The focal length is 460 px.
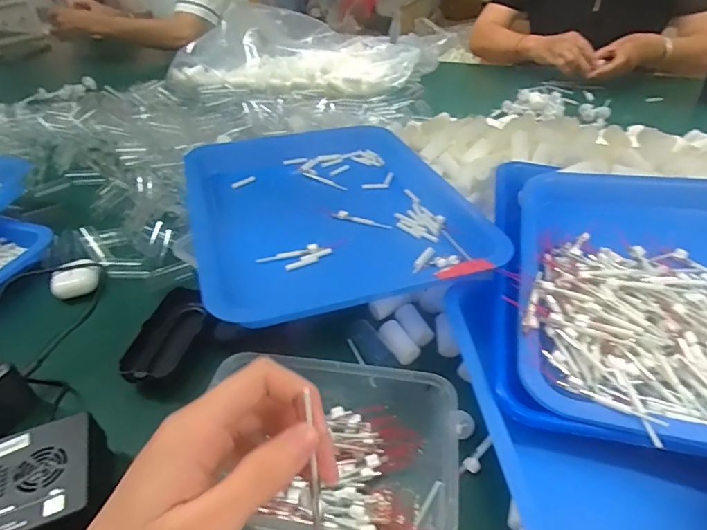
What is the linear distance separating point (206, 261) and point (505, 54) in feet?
3.247

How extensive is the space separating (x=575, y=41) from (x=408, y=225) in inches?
28.47

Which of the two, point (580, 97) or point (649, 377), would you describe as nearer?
point (649, 377)

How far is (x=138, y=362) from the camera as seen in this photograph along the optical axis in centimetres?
40.8

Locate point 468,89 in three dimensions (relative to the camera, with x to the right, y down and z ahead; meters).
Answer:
(0.290, -0.444, 1.173)

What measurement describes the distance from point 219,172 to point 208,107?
41.2 cm

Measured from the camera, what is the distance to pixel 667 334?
332mm

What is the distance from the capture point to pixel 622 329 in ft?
1.074

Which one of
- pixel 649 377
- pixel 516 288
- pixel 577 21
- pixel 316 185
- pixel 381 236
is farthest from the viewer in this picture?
pixel 577 21

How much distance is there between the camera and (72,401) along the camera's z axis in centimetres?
38.3

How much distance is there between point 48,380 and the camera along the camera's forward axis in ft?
1.341

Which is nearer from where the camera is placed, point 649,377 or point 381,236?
point 649,377

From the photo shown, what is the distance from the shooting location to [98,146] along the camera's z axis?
2.469 feet

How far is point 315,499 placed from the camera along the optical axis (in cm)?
20.3

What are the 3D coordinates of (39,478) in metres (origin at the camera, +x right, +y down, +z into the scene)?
(-0.199, 0.135, 0.293)

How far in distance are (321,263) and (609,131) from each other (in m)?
0.405

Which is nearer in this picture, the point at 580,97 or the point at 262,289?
the point at 262,289

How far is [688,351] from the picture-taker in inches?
12.52

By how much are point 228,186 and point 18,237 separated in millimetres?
270

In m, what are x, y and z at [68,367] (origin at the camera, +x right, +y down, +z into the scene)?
(-0.260, 0.093, 0.423)

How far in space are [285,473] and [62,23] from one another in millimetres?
1471

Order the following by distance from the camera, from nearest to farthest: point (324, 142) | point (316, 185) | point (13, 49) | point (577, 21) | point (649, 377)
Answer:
point (649, 377) → point (316, 185) → point (324, 142) → point (577, 21) → point (13, 49)

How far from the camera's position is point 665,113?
0.862 m
